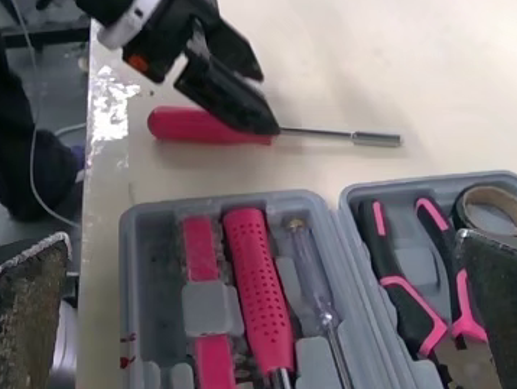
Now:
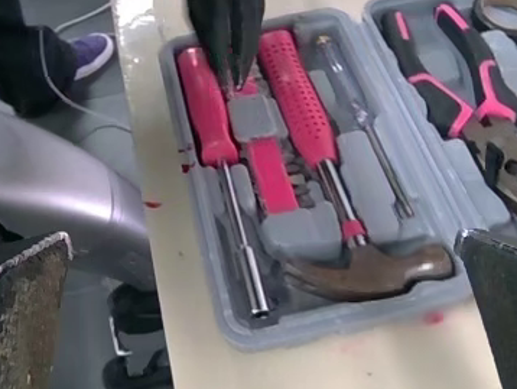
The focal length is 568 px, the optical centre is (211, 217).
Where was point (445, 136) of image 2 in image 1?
[415, 355]
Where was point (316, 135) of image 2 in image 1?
[274, 337]
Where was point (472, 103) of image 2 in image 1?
[447, 317]
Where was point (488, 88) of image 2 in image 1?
[464, 303]
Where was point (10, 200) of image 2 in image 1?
out of view
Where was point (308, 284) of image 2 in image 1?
out of view
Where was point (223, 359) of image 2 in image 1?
out of view
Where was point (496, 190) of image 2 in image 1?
out of view
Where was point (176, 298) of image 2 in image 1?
out of view
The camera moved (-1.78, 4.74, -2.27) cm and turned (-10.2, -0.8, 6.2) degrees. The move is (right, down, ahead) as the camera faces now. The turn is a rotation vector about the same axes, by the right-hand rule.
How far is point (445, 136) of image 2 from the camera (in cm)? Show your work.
In image 1: (415, 355)
Lens distortion: small
Corrected for the turn = (415, 355) rotated by (10.2, 0.8, -6.2) degrees = (427, 229)
Parallax in y = 229 − 136 = 93 px
Pixels from centre = 229 − 217 = 12 px
Depth = (focal length × move down − pixels from centre × move ahead) ÷ parallax = (568 × 4.74 − 12 × (-2.27)) ÷ 93 = (2692.32 − (-27.24)) ÷ 93 = 2719.56 ÷ 93 = 29.2 cm
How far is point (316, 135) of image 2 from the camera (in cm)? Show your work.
In image 1: (274, 337)
Lens distortion: small
Corrected for the turn = (274, 337) rotated by (10.2, 0.8, -6.2) degrees = (288, 227)
Parallax in y = 227 − 135 = 92 px
Pixels from centre = 227 − 217 = 10 px
Depth = (focal length × move down − pixels from centre × move ahead) ÷ parallax = (568 × 4.74 − 10 × (-2.27)) ÷ 92 = (2692.32 − (-22.7)) ÷ 92 = 2715.02 ÷ 92 = 29.5 cm
